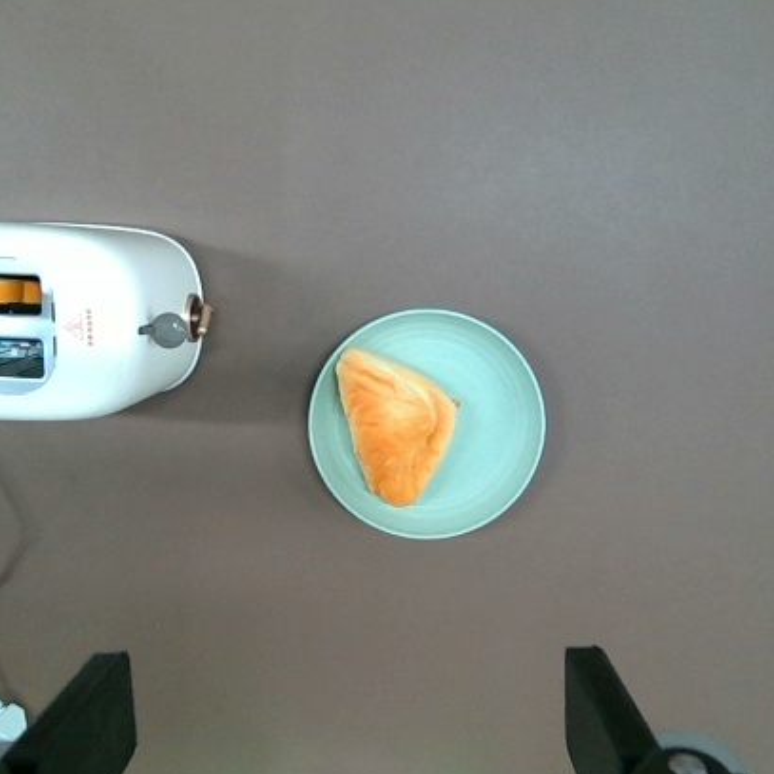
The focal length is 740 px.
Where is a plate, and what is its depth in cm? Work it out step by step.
Pixel: (499, 419)
Edge pixels: (309, 425), (544, 425)
Size in pixels = 544 − 309 = 235 px
Actual size ≈ 20.1 cm
Distance from the camera = focal length × actual size / size in pixels = 740 × 20.1 / 235 = 63.3 cm
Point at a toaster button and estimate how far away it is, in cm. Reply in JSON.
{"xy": [170, 331], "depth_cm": 49.5}
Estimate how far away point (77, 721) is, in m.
0.114
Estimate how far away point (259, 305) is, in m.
0.629
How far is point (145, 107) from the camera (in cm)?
60.4
